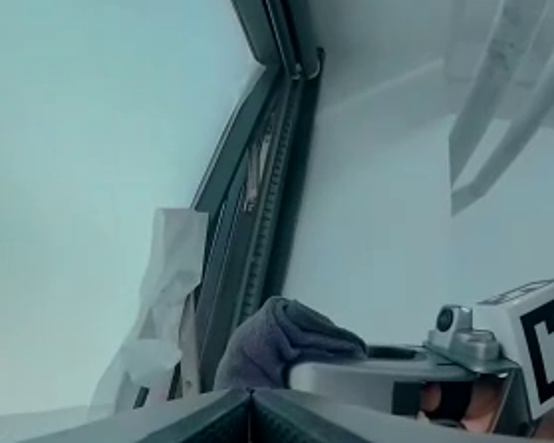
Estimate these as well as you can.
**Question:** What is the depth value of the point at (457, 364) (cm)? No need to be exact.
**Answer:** 15 centimeters

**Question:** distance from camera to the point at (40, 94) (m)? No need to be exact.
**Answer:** 0.23 meters

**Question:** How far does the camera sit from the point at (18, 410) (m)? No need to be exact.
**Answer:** 0.24 meters

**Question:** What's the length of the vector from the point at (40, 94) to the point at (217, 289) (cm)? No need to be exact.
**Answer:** 37 centimeters

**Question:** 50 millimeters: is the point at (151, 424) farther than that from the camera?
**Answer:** yes

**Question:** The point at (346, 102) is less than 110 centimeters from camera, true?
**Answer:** yes

